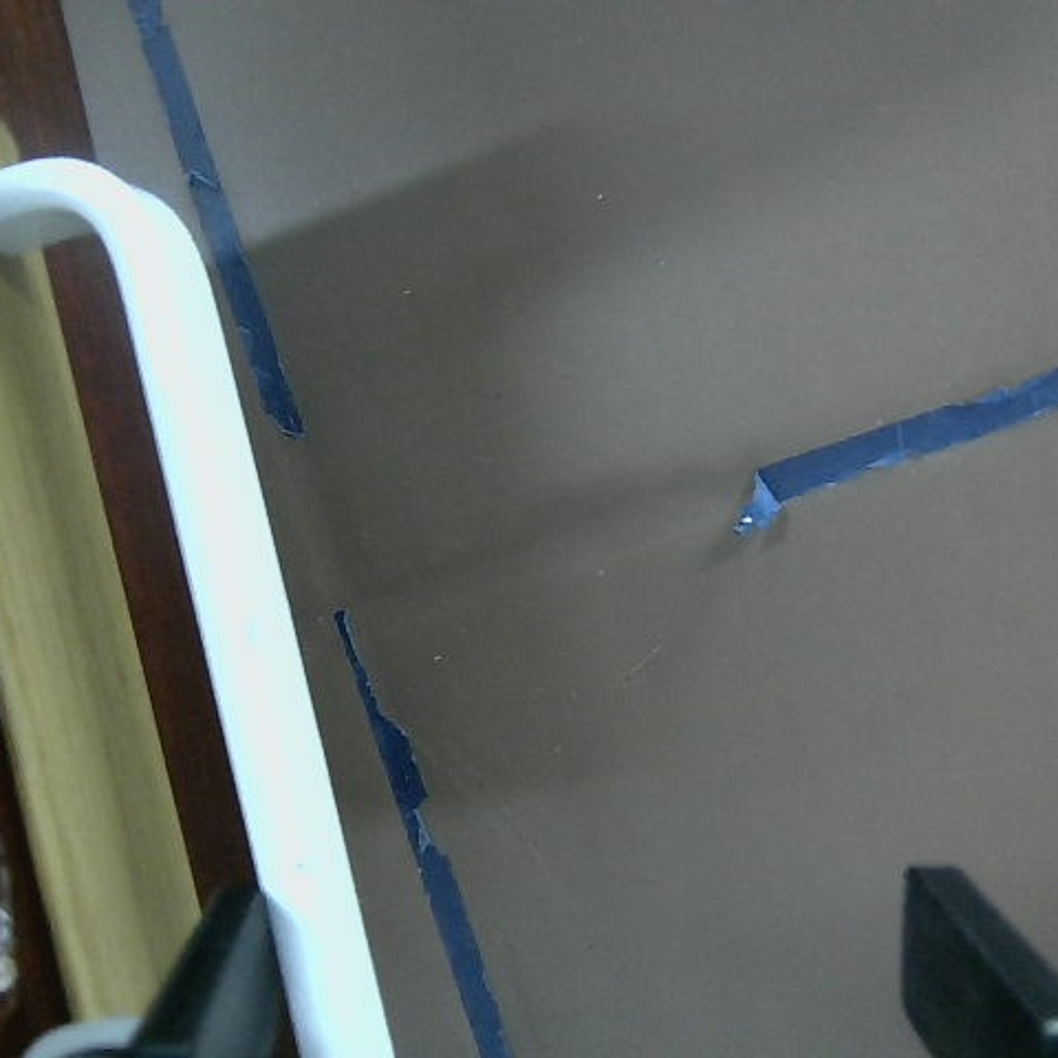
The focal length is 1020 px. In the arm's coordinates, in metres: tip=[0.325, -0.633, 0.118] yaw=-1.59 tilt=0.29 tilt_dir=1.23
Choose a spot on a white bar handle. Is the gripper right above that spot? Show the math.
White bar handle: at (23, 208)
Where the gripper would land: (673, 747)
Gap right in the image ≈ -0.078 m
Gap up in the image ≈ 0.108 m
Image right, in the arm's axes = (cos(yaw), sin(yaw)) = (cos(-1.59), sin(-1.59)) = (-0.019, -1.000)
Image up, in the arm's axes = (-sin(yaw), cos(yaw)) = (1.000, -0.019)
Move = gap right × image right + gap up × image up = -0.078 × (-0.019, -1.000) + 0.108 × (1.000, -0.019) = (0.109, 0.076) m
Target = tip + move = (0.325, -0.633) + (0.109, 0.076) = (0.434, -0.557) m
Distance to move = √(0.109² + 0.076²) = 0.133 m
Lined up (within 0.02 m)? 0.133 ≥ 0.02, so no
